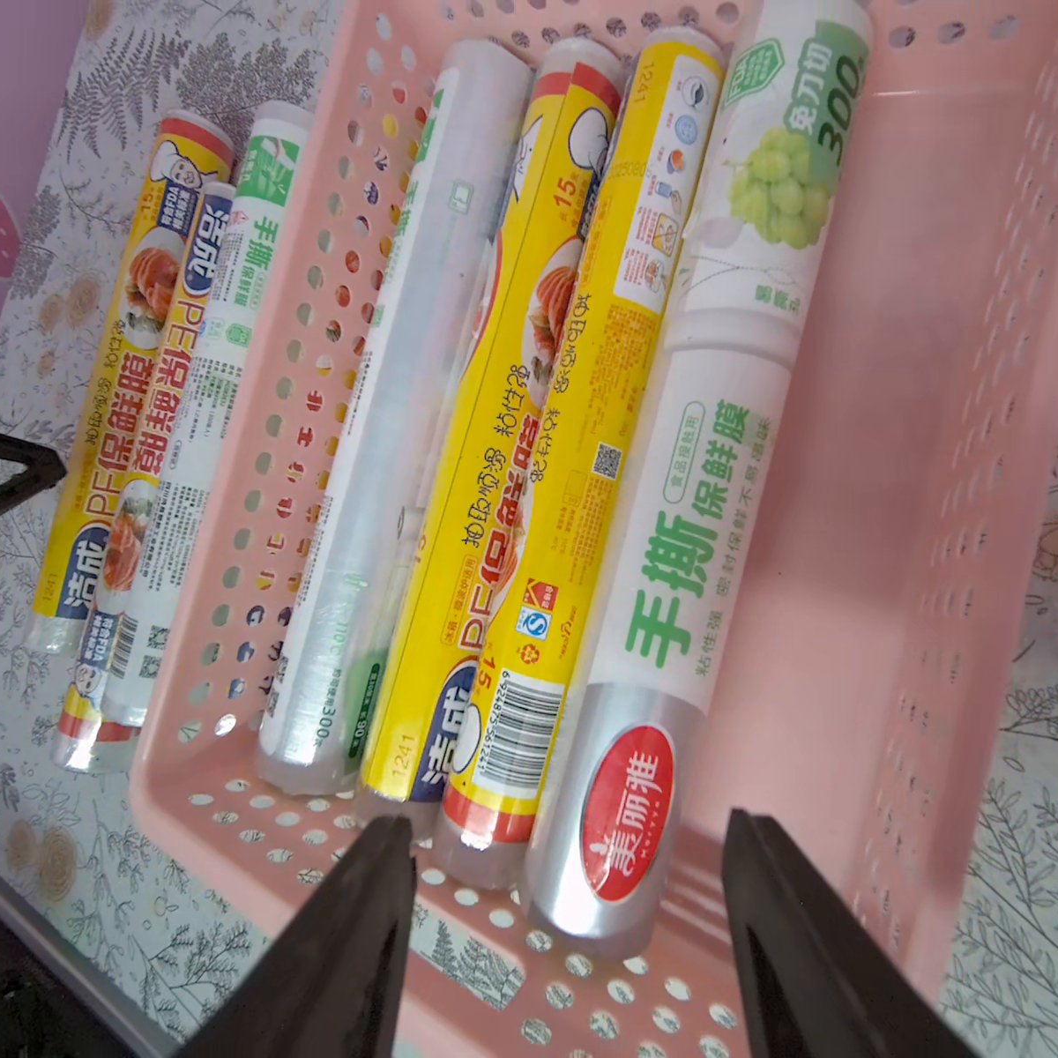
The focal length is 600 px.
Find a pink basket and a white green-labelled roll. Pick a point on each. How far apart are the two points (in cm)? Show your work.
Pink basket: pixel (875, 629), depth: about 20.6 cm
White green-labelled roll: pixel (311, 743), depth: about 24.4 cm
Offset across the image: about 21.7 cm
Depth offset = 24.4 - 20.6 = 3.8 cm
Total distance = sqrt(offset across the image^2 + depth offset^2) = sqrt(21.7^2 + 3.8^2) = 22.0 cm
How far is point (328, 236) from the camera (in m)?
0.251
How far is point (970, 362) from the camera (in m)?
0.202
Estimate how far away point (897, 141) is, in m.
0.225
